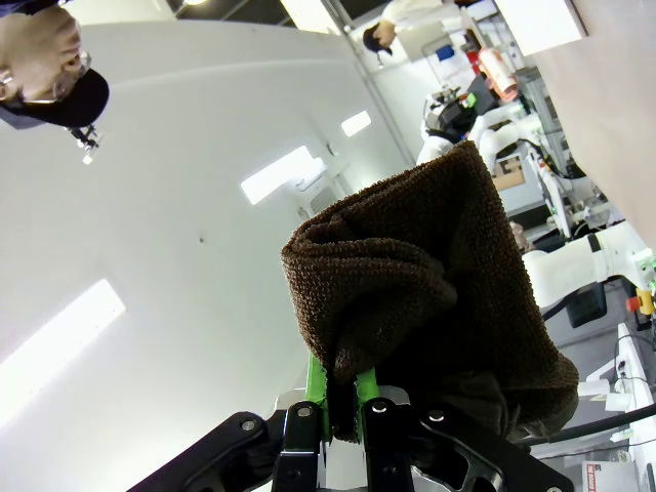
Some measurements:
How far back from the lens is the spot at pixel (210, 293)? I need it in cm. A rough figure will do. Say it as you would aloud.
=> Two hundred three centimetres.
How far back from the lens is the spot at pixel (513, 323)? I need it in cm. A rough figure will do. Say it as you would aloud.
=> Twelve centimetres.
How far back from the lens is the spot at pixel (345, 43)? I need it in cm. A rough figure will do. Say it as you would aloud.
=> Five hundred sixty centimetres.
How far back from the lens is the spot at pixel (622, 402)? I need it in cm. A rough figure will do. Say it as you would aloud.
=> Seventy-nine centimetres.
